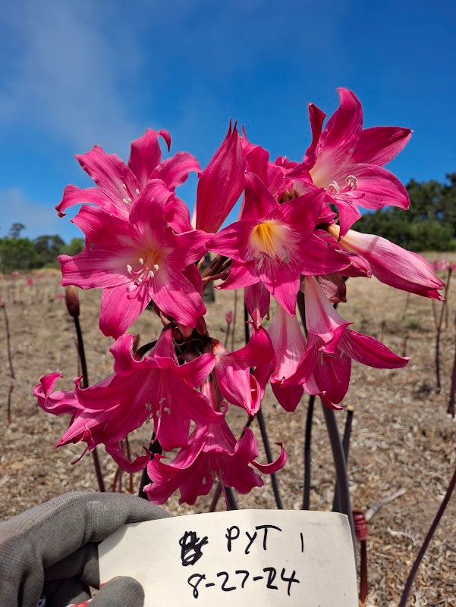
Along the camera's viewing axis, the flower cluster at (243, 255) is 30.4 centimeters out.
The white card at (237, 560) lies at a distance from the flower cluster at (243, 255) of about 16.2 centimeters.
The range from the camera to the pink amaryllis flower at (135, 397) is 31.7 centimeters.
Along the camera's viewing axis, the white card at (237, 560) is 30.9 centimeters out.
